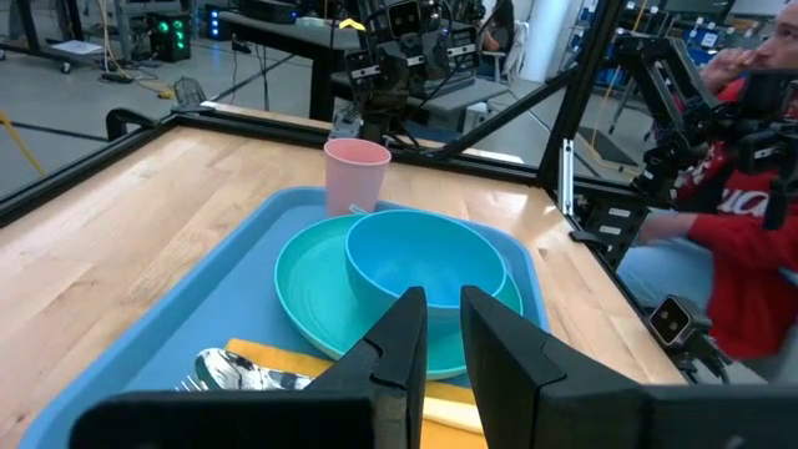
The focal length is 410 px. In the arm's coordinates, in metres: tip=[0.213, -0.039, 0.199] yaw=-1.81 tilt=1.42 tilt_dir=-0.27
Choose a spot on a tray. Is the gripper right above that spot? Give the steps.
Tray: pixel (220, 306)
Going straight down, the gripper lands: below the picture
Offset right in the picture ≈ -0.144 m
Offset up in the picture ≈ 0.219 m
Picture right, in the arm's axes = (cos(yaw), sin(yaw)) = (cos(-1.81), sin(-1.81)) = (-0.237, -0.972)
Picture up, in the arm's axes = (-sin(yaw), cos(yaw)) = (0.972, -0.237)
Move = offset right · picture right + offset up · picture up = -0.144 · (-0.237, -0.972) + 0.219 · (0.972, -0.237) = (0.247, 0.088) m
Goal = tip + move = (0.213, -0.039) + (0.247, 0.088) = (0.460, 0.049) m
Distance to move = √(0.247² + 0.088²) = 0.262 m
Lined up (within 0.02 m)? 0.262 ≥ 0.02, so no
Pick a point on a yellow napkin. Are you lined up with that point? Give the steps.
Yellow napkin: pixel (287, 357)
Going straight down, the gripper lands: below the picture
Offset right in the picture ≈ -0.065 m
Offset up in the picture ≈ 0.162 m
Picture right, in the arm's axes = (cos(yaw), sin(yaw)) = (cos(-1.81), sin(-1.81)) = (-0.237, -0.972)
Picture up, in the arm's axes = (-sin(yaw), cos(yaw)) = (0.972, -0.237)
Move = offset right · picture right + offset up · picture up = -0.065 · (-0.237, -0.972) + 0.162 · (0.972, -0.237) = (0.173, 0.025) m
Goal = tip + move = (0.213, -0.039) + (0.173, 0.025) = (0.386, -0.014) m
Distance to move = √(0.173² + 0.025²) = 0.175 m
Lined up (within 0.02 m)? 0.175 ≥ 0.02, so no
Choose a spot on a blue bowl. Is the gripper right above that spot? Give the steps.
Blue bowl: pixel (412, 248)
Going straight down, the gripper lands: below the picture
Offset right in the picture ≈ 0.035 m
Offset up in the picture ≈ 0.294 m
Picture right, in the arm's axes = (cos(yaw), sin(yaw)) = (cos(-1.81), sin(-1.81)) = (-0.237, -0.972)
Picture up, in the arm's axes = (-sin(yaw), cos(yaw)) = (0.972, -0.237)
Move = offset right · picture right + offset up · picture up = 0.035 · (-0.237, -0.972) + 0.294 · (0.972, -0.237) = (0.277, -0.104) m
Goal = tip + move = (0.213, -0.039) + (0.277, -0.104) = (0.490, -0.143) m
Distance to move = √(0.277² + (-0.104)²) = 0.296 m
Lined up (within 0.02 m)? 0.296 ≥ 0.02, so no
